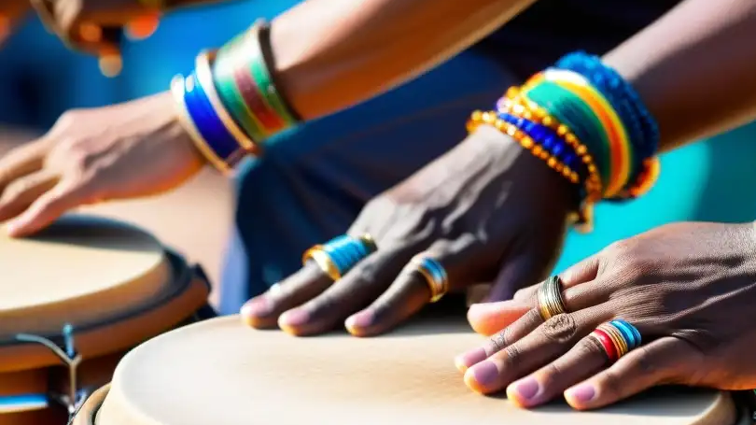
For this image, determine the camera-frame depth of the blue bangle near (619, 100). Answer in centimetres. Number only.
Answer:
91.3
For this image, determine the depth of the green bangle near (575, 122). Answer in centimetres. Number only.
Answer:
91.2
